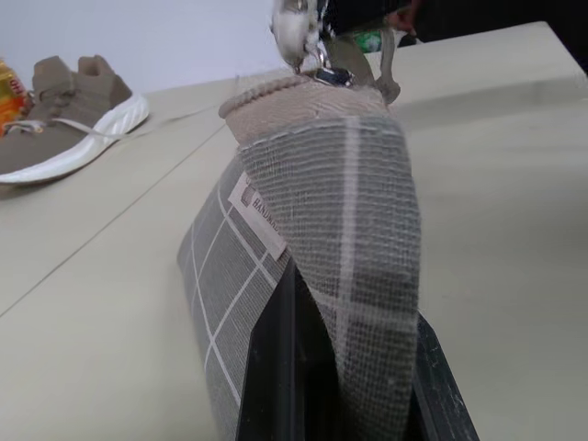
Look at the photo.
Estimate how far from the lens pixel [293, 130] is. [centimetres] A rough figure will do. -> 6 centimetres
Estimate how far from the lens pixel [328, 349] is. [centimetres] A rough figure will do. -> 6 centimetres
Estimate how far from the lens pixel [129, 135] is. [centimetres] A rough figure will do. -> 53 centimetres
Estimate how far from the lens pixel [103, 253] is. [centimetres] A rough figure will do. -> 27 centimetres
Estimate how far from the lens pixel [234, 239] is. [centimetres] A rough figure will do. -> 14 centimetres
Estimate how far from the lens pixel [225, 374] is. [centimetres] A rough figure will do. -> 12 centimetres
